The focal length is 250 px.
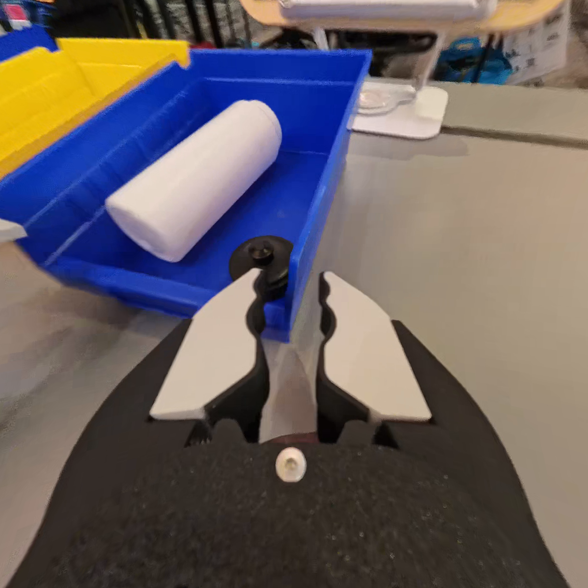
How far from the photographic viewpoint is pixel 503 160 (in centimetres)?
30.8

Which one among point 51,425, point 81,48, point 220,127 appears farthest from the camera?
point 81,48

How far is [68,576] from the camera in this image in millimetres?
37

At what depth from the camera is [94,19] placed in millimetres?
859

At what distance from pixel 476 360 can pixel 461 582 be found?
183 millimetres

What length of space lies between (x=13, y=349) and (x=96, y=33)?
1267 mm

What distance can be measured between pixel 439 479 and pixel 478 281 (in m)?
0.22

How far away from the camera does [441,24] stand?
0.25 m

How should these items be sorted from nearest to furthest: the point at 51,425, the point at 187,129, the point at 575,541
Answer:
the point at 575,541
the point at 51,425
the point at 187,129

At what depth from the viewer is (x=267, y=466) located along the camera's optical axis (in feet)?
0.16

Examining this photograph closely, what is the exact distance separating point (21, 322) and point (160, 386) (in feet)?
0.86

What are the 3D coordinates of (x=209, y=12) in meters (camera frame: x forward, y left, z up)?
(2.066, 0.709, 2.358)

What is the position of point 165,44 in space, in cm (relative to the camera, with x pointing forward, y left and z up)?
(31.4, 16.3, 31.8)

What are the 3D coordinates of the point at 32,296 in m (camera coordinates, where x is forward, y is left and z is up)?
(0.240, 0.254, -0.003)

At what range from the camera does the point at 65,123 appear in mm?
210

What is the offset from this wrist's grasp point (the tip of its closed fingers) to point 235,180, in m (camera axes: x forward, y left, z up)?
(0.104, 0.058, 0.103)

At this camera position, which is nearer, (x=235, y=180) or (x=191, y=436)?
(x=191, y=436)

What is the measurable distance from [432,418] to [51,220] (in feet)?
0.89

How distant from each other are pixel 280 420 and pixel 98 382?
14.4 cm

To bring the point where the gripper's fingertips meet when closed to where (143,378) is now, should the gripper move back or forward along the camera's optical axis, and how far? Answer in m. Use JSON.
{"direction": "back", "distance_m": 0.073}

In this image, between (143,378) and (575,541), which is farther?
(575,541)

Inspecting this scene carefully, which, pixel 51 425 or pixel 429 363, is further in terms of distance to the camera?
pixel 51 425

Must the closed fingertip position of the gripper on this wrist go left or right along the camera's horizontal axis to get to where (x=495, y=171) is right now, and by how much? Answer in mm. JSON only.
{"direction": "right", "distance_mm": 243}

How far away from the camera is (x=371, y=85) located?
436 millimetres

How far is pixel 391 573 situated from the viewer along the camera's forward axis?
37mm

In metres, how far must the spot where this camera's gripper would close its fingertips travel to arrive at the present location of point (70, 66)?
0.51

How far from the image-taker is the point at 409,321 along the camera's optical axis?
20.2 centimetres
